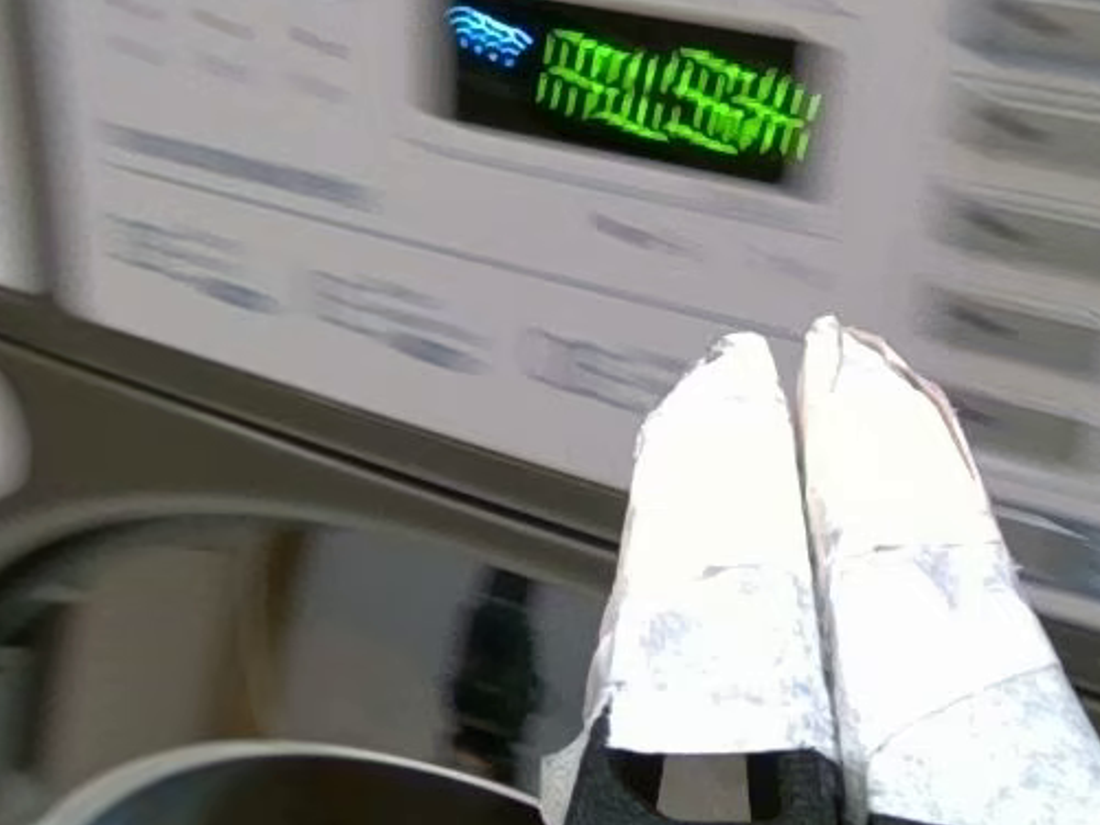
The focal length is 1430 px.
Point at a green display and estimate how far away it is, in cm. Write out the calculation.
Location: (637, 88)
Edges: (618, 154), (641, 14)
Size in pixels = sqrt((641 - 618)**2 + (154 - 14)**2) = 142 px
Real size ~ 2.4 cm
Distance = focal length * real size / size in pixels = 1430 * 2.4 / 142 = 24.2 cm
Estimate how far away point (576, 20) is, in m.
0.24
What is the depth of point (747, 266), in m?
0.25
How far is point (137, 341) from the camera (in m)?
0.33
